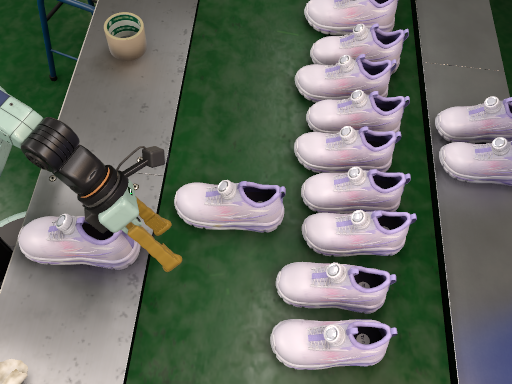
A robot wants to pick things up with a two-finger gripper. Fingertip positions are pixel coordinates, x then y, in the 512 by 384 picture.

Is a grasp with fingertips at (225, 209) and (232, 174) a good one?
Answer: Yes

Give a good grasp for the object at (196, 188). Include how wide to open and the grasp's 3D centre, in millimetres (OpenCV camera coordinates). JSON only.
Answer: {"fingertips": [[262, 194], [289, 195]], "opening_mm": 50, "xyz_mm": [37, 6, 922]}

